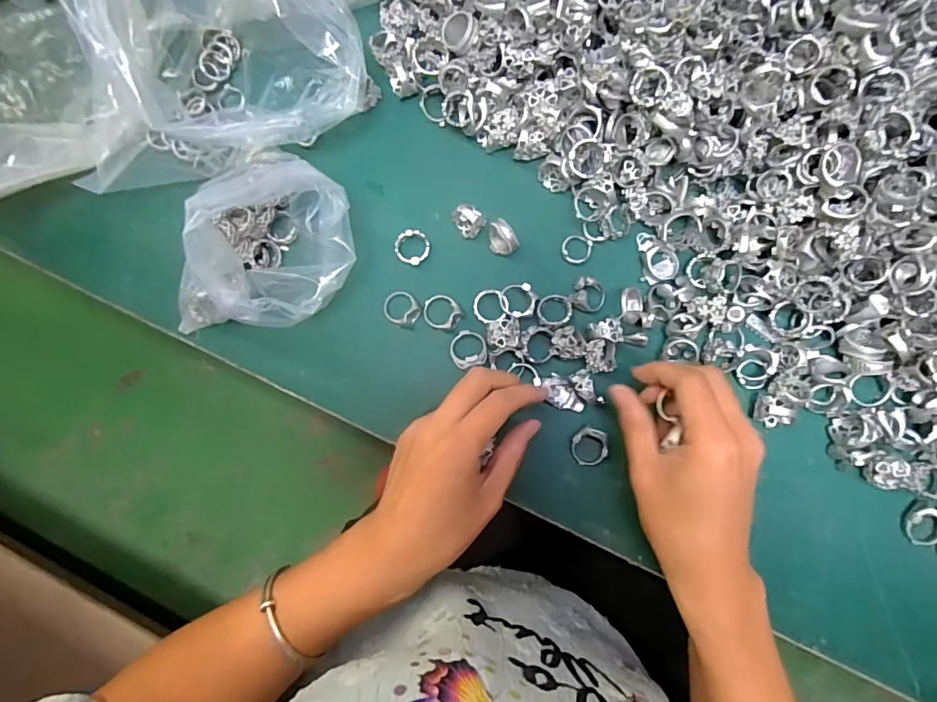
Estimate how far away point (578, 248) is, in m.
0.34
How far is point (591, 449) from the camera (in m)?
0.32
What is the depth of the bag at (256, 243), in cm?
29.9
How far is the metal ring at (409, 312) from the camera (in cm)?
34.3
